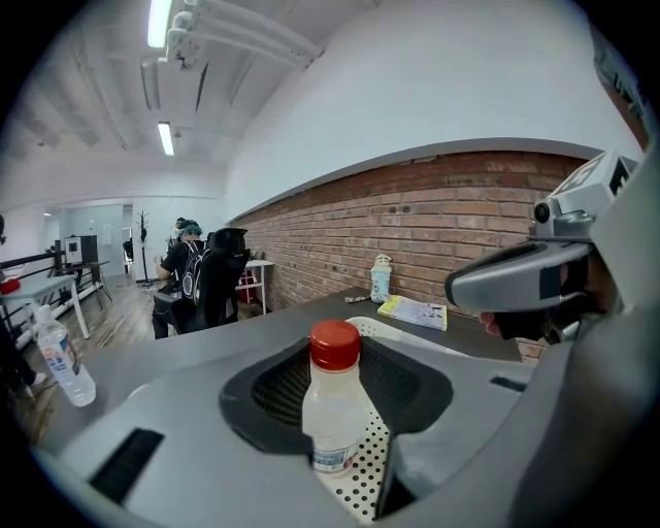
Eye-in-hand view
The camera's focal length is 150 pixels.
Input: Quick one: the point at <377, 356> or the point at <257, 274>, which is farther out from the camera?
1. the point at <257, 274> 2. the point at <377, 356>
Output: 1. the point at <257, 274>
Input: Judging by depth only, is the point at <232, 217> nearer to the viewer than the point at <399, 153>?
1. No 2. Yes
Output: 1. No
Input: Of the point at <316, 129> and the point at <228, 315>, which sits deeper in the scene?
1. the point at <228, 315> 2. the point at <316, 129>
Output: 1. the point at <228, 315>
